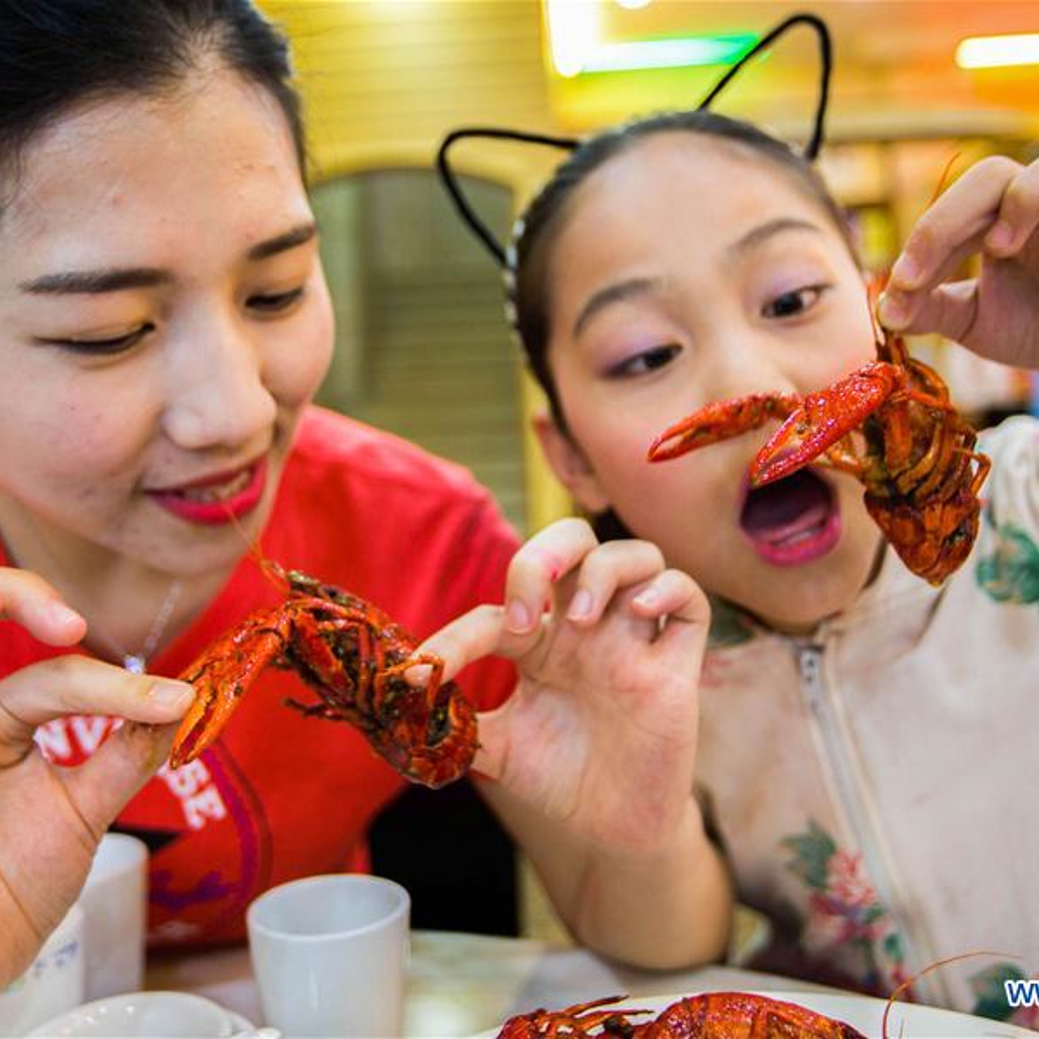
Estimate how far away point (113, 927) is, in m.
0.50
